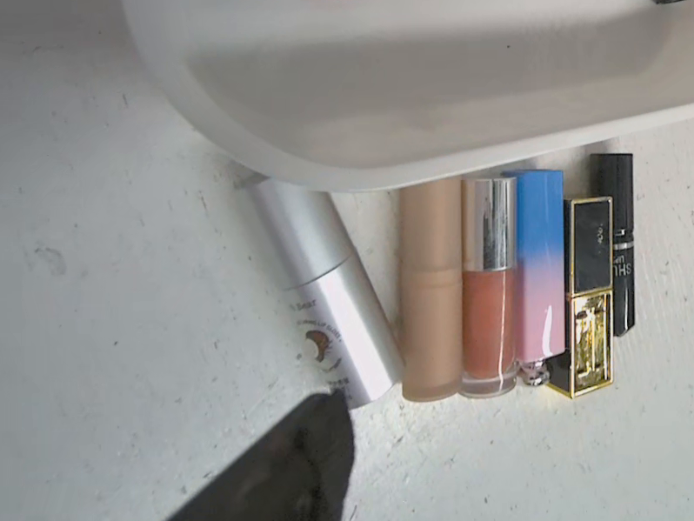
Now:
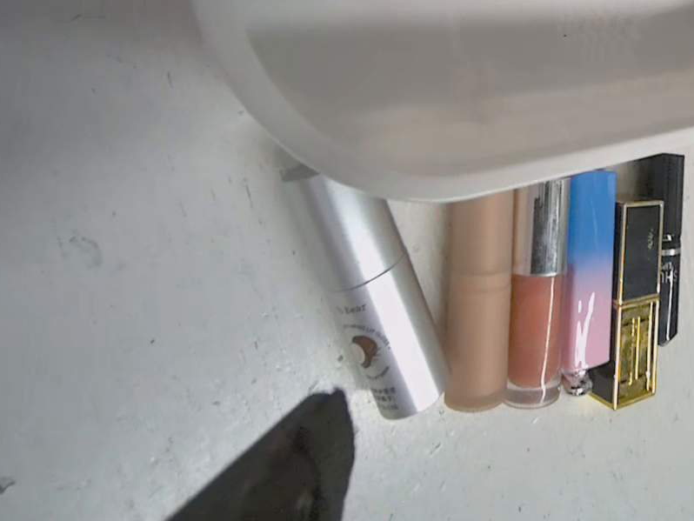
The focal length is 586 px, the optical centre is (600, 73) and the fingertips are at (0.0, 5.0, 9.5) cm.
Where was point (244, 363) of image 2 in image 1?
[204, 362]
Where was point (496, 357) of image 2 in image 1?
[450, 350]
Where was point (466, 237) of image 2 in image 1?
[416, 236]
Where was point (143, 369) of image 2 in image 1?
[107, 369]
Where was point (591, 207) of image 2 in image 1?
[539, 205]
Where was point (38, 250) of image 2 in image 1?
[5, 260]
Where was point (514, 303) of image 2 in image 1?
[466, 297]
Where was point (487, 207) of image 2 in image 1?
[435, 208]
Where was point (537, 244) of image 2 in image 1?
[486, 241]
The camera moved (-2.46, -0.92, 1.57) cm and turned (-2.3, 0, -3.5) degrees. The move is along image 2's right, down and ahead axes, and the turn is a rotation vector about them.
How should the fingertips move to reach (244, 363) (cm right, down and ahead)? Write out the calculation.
Same point in image 1: (204, 362)
Lens distortion: small
With the camera's turn undone = (204, 362) rotated by (2.3, 0, 3.5) degrees = (195, 309)
Parallax in y = 309 - 363 = -54 px
Pixels from centre = 309 - 73 = 236 px
Depth = (focal length · move down - pixels from centre · move ahead) / parallax = (586 · (-0.92) - 236 · 1.57) / (-54) = (-539.12 - 370.52) / (-54) = -909.64 / (-54) = 16.8 cm
Right of the camera ≈ -10.3 cm
Down from the camera ≈ 7.9 cm
From the fingertips = (right, down, depth) - fingertips = (-10.3, 7.9, 16.8) - (0.0, 5.0, 9.5) = (-10.3, 2.9, 7.3) cm
Between the fingers? no
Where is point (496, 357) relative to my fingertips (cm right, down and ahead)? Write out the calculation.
Same point in image 1: (450, 350)
Lens distortion: small
With the camera's turn undone = (450, 350) rotated by (2.3, 0, 3.5) degrees = (437, 312)
Parallax in x = 437 - 496 = -59 px
Pixels from centre = 437 - 600 = -163 px
Depth = (focal length · move right - pixels from centre · move ahead) / parallax = (586 · (-2.46) - (-163) · 1.57) / (-59) = (-1441.56 - (-255.91)) / (-59) = -1185.65 / (-59) = 20.1 cm
Right of the camera ≈ -3.6 cm
Down from the camera ≈ 9.1 cm
From the fingertips = (right, down, depth) - fingertips = (-3.6, 9.1, 20.1) - (0.0, 5.0, 9.5) = (-3.6, 4.1, 10.6) cm
Between the fingers? no
